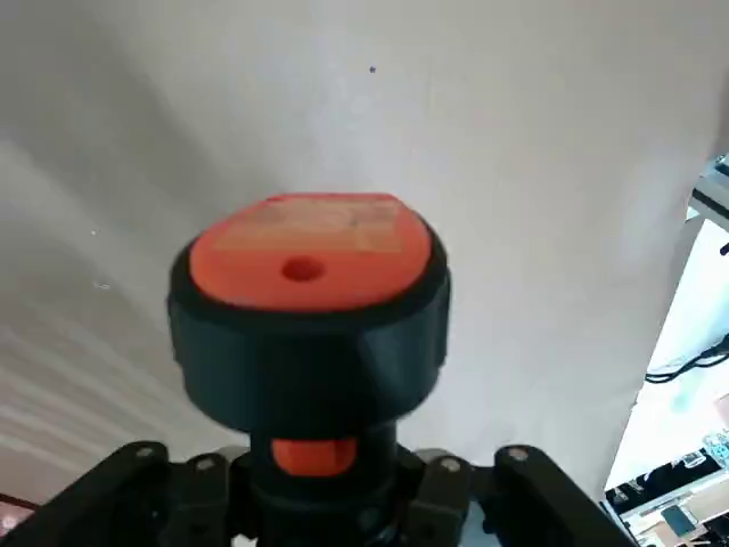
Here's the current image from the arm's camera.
**Tell me which of the spot at (550, 154) and the spot at (451, 312) is more distant from the lens.**
As for the spot at (550, 154) and the spot at (451, 312), the farther away is the spot at (451, 312).

**Say the depth of the spot at (588, 148).**
The distance from the camera to the spot at (588, 148) is 343 mm.

**the depth at the spot at (122, 358)?**
Seen from the camera, the spot at (122, 358) lies at a depth of 343 mm.

**How far is the spot at (480, 130) from where the picture was taken?**
The camera is separated from the spot at (480, 130) by 302 mm.

**Check: the spot at (509, 459) nearer than 200 mm to camera? Write 1 for yes and 0 for no.**
1

